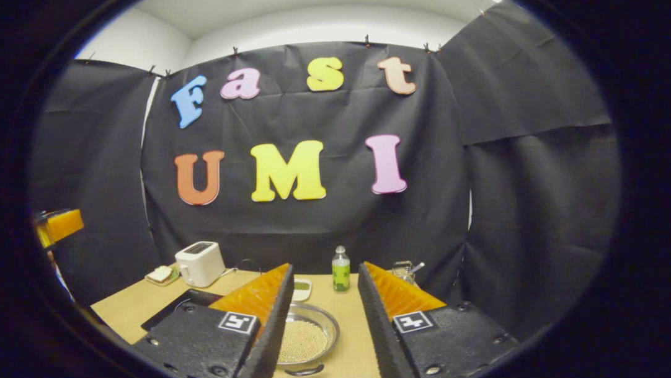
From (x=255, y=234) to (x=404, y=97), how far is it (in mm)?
1090

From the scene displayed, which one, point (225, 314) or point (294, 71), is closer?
point (225, 314)

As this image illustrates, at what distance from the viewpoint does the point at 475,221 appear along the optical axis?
0.803m

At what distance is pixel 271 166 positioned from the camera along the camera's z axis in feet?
3.002

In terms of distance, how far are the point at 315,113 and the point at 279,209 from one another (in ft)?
1.823

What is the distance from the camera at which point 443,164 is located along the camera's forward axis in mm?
897

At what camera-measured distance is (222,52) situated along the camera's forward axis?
92.8cm

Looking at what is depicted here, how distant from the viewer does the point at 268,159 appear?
914 millimetres

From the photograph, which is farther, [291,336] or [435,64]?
[435,64]

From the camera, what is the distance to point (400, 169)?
912 mm

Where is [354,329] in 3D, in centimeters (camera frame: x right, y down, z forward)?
(6.2, 44.9, 42.9)

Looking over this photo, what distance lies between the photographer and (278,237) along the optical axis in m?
0.907

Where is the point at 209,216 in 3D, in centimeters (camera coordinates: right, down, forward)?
(-65.0, 16.7, 87.1)

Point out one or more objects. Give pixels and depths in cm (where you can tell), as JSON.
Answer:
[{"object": "dark handle", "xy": [303, 372]}, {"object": "wooden table", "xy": [129, 307]}, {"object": "utensil", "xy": [420, 267], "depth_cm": 59.7}, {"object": "green bottle", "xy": [340, 268], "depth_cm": 62.1}, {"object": "pot", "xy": [304, 339]}, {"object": "white toaster", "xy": [199, 262], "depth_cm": 56.9}]

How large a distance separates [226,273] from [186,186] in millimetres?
557

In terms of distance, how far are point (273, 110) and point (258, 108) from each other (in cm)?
8.9

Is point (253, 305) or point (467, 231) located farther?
point (467, 231)

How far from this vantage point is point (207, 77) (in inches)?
33.79
